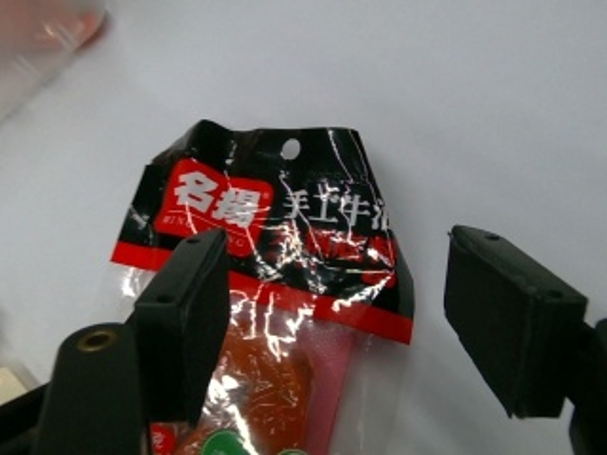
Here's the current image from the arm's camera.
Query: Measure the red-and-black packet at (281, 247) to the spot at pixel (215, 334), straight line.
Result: approx 6.3 cm
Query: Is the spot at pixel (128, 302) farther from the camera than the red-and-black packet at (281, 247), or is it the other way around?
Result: I'd go with the spot at pixel (128, 302).
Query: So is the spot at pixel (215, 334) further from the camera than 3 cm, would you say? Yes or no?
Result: Yes.
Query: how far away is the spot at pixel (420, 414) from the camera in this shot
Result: I'd estimate 13.7 cm.
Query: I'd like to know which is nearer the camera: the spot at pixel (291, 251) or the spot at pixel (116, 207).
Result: The spot at pixel (291, 251) is closer to the camera.
